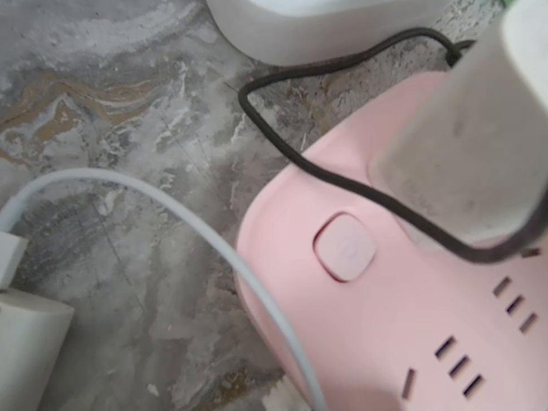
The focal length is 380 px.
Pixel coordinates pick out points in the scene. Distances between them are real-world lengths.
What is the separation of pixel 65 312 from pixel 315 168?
77mm

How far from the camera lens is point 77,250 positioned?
12.1 cm

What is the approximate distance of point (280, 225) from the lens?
0.326 ft

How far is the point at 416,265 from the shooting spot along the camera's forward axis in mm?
101

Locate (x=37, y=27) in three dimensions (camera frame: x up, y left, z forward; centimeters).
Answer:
(5.2, 7.4, 13.2)

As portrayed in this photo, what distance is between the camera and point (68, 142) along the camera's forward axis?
126mm

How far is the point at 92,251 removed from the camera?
0.12 metres

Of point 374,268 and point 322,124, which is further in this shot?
point 322,124

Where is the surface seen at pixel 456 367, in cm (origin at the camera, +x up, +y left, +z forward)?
(-4.2, -5.0, 9.7)

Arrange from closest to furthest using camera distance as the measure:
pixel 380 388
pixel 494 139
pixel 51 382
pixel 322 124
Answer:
pixel 494 139 → pixel 380 388 → pixel 51 382 → pixel 322 124

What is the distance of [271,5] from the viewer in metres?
0.11

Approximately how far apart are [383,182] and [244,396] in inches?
2.98

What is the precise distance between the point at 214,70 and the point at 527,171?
107 mm

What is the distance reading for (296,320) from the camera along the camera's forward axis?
0.10 meters

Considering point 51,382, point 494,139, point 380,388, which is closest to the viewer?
point 494,139

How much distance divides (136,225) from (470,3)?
15.6 cm

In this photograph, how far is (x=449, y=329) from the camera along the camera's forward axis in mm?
98

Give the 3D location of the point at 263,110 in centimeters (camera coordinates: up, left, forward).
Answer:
(3.1, 0.3, 13.6)

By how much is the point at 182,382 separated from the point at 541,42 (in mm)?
118

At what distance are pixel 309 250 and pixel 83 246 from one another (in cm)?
7.0

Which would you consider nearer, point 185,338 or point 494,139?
point 494,139

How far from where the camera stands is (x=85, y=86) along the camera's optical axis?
13.0 cm
